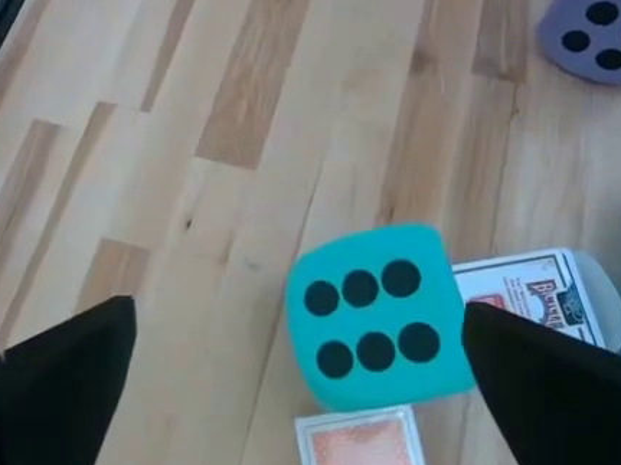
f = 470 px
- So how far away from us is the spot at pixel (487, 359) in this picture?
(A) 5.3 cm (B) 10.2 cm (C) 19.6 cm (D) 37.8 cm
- (B) 10.2 cm
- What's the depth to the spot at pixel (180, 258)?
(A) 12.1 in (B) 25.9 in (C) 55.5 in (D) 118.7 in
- (A) 12.1 in
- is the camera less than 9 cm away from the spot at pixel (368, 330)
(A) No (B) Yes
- (A) No
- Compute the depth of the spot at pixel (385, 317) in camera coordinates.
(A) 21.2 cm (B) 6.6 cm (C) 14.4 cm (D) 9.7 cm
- (A) 21.2 cm
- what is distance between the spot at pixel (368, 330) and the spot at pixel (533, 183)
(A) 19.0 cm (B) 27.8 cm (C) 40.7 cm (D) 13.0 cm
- (A) 19.0 cm
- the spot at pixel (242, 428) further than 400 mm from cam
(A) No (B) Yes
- (A) No
